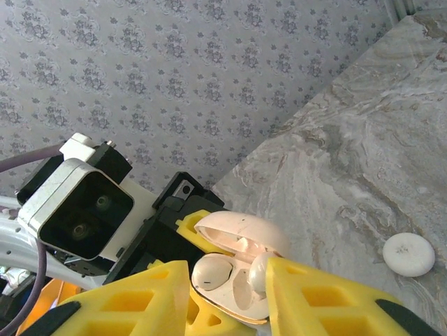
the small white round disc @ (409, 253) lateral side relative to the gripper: Right.
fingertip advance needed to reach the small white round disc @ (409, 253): 0.159 m.
